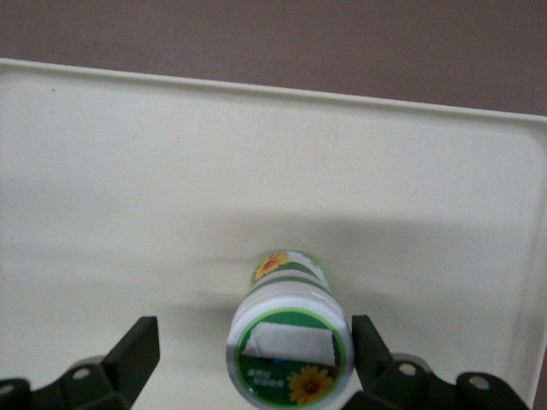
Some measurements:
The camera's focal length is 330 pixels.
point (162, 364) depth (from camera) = 22.5 cm
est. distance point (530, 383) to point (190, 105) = 28.9 cm
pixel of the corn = not visible
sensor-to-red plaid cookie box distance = can't see any red plaid cookie box
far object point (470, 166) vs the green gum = point (470, 166)
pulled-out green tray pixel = no pulled-out green tray in this image
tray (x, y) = (120, 196)
